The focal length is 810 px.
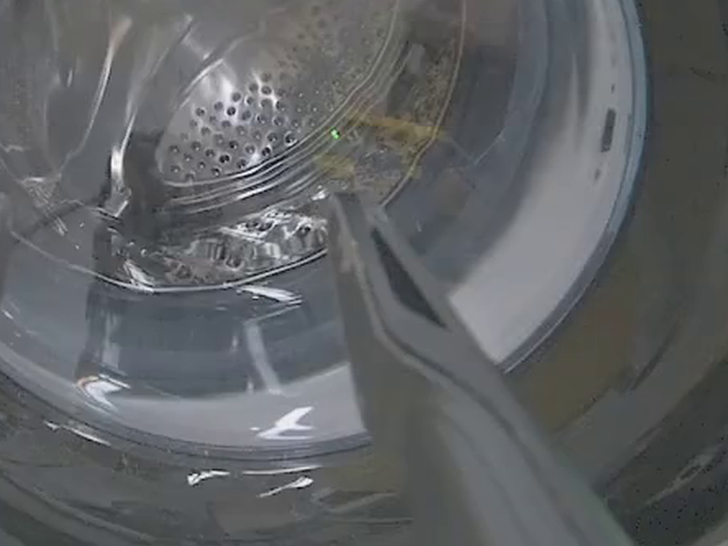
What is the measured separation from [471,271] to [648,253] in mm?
80

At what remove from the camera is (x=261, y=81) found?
36.8 centimetres

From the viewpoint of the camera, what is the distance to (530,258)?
41.1 cm

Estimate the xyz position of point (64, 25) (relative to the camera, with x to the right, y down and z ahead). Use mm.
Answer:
(-130, -108, 325)

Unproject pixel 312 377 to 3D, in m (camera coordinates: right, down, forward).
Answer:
(-0.028, 0.053, 0.418)

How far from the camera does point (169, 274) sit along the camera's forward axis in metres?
0.400

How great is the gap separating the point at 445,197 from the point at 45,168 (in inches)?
7.76

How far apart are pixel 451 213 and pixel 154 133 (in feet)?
0.502

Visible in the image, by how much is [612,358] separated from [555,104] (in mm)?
119

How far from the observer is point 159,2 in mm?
334

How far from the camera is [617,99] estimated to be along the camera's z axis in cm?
37.1

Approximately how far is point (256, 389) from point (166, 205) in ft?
0.340

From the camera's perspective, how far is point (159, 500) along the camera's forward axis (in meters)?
0.386

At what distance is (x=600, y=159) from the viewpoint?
38.5 cm

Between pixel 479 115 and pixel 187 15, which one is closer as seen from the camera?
pixel 187 15

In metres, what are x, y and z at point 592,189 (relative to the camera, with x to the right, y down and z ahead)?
(0.100, -0.039, 0.390)

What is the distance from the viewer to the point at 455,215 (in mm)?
417

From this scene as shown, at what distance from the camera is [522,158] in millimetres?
401

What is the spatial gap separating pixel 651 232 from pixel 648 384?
68mm
